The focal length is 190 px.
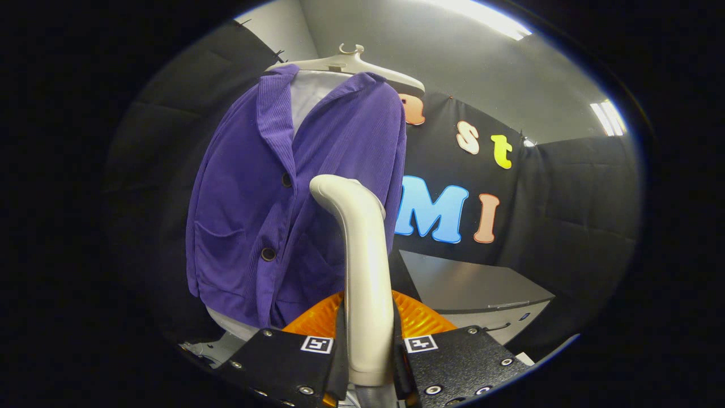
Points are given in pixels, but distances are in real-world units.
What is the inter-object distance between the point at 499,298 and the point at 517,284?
7.69 inches

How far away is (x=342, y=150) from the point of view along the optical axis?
10.13 inches

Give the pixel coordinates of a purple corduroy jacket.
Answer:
[255, 192]

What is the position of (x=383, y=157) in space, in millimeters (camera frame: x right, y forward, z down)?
(23, 275, -96)

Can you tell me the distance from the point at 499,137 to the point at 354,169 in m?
1.228

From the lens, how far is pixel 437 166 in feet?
2.794

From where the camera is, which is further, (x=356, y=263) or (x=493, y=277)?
(x=493, y=277)

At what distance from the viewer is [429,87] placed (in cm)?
88.7

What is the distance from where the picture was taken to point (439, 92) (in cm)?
89.2

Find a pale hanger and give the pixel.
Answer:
(354, 62)

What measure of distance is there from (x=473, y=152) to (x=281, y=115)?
3.296 feet

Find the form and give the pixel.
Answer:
[232, 325]

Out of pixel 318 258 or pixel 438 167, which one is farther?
pixel 438 167

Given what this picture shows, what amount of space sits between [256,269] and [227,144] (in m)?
0.246

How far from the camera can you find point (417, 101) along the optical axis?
0.849m

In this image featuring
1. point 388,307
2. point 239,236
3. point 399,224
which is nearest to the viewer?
point 388,307

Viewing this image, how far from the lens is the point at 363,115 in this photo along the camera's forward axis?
0.856ft

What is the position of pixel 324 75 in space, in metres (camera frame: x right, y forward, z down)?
(-0.088, 0.268, -0.317)

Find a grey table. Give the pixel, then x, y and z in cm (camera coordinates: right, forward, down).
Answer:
(470, 284), at (26.0, 38.5, 21.2)

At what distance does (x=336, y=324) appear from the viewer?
0.084 metres

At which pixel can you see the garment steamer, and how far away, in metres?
[363, 255], 0.119 metres

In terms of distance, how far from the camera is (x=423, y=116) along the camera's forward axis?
2.817ft
